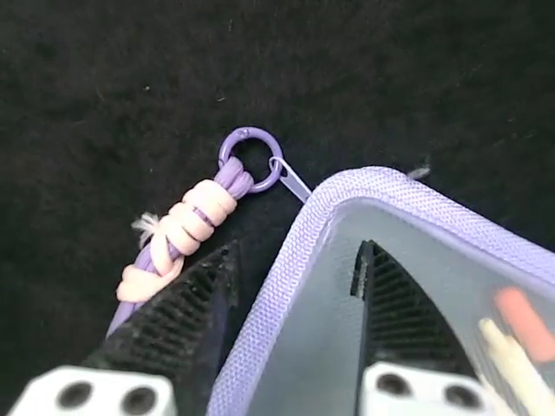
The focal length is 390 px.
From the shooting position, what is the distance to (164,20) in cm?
14.7

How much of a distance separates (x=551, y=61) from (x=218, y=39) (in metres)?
0.12

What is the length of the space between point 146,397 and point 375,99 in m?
0.12

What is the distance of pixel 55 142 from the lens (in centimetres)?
14.8

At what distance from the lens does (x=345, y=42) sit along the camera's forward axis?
0.14m

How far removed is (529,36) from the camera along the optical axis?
13.9 cm

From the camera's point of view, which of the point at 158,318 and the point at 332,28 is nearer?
the point at 158,318

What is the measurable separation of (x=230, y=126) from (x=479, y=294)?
0.11 m

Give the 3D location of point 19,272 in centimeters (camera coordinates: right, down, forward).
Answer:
(-9.6, 2.6, 14.9)

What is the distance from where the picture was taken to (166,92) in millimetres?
147

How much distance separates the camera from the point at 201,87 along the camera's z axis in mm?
147

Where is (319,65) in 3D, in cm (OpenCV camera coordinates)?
(1.7, -5.0, 14.2)

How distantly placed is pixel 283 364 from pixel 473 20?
14.3cm

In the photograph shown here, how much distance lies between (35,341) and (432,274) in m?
0.15

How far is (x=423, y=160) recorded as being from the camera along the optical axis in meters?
0.14

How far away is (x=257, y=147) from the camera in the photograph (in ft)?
0.48

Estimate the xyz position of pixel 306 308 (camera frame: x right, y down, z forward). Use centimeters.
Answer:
(1.3, 3.9, 14.8)

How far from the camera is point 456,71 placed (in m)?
0.14

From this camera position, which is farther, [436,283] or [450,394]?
[436,283]

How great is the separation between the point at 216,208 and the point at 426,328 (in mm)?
77
